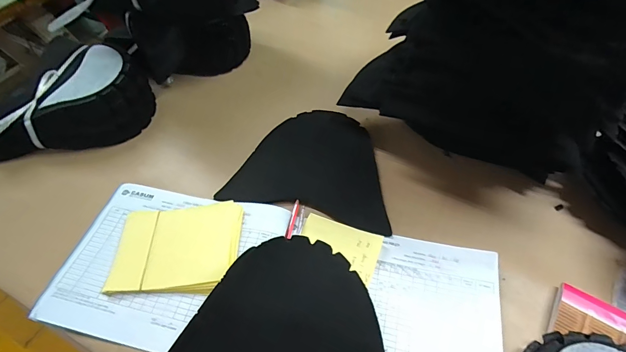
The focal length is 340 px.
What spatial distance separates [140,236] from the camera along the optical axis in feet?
1.523

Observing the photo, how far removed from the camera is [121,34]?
1.887 feet

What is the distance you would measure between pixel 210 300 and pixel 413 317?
0.800 feet

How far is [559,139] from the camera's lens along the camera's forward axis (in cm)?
41.2

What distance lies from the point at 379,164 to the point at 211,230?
0.273 metres

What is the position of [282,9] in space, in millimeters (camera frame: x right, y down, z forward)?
(-72, -398, 820)

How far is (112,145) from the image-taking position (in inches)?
22.82

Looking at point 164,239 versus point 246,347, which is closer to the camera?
point 246,347

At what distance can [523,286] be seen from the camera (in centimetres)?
43.6

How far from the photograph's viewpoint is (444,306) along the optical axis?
0.421 metres

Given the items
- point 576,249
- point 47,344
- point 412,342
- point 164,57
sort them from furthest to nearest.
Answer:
1. point 47,344
2. point 164,57
3. point 576,249
4. point 412,342

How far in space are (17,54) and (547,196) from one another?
1683 mm

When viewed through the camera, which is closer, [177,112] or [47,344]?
[177,112]

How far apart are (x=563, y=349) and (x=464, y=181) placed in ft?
0.810

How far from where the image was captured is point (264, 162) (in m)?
0.551

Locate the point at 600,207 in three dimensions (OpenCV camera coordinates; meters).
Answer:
(0.393, 0.043, 0.471)

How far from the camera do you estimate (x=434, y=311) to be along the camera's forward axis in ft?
1.369

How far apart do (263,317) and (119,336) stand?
170mm

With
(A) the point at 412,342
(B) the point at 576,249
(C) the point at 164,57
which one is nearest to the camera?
(A) the point at 412,342

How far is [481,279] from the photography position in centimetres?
43.2

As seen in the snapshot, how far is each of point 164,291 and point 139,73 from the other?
35.9 cm

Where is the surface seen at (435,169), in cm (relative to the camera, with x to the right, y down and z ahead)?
(19.6, -1.1, 54.8)

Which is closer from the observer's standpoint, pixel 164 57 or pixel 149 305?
pixel 149 305
